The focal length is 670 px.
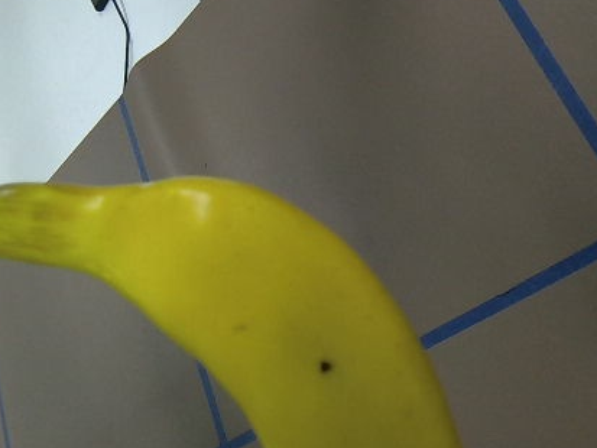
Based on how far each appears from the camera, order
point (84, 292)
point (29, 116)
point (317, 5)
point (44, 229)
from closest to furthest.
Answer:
point (44, 229)
point (317, 5)
point (84, 292)
point (29, 116)

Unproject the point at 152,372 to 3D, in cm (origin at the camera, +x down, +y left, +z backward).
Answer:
(14.9, 14.7, -67.4)

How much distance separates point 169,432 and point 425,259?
0.333m

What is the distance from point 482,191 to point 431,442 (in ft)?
1.127

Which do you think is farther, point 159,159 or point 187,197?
point 159,159

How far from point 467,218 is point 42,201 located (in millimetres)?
346

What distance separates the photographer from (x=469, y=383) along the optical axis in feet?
1.443

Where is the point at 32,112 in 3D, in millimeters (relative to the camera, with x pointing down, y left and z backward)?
(-184, 436, -1119)

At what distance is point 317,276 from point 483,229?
0.337 meters

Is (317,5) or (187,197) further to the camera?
(317,5)

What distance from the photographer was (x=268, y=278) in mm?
126

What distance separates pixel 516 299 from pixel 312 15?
29.2 centimetres

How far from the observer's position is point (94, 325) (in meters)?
0.752

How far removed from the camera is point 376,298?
0.129 metres

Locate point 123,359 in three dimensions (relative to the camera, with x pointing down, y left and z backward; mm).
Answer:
(143, 185, -711)

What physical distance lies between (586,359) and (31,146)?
3.166ft

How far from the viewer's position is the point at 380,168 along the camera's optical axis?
0.502m

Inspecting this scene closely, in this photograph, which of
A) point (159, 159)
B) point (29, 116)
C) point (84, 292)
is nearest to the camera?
point (159, 159)

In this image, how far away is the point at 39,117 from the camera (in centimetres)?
109.9

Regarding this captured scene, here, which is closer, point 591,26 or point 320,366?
point 320,366

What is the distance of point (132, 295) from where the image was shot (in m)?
0.138

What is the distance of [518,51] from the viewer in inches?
17.11

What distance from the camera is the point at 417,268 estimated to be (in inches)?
18.70
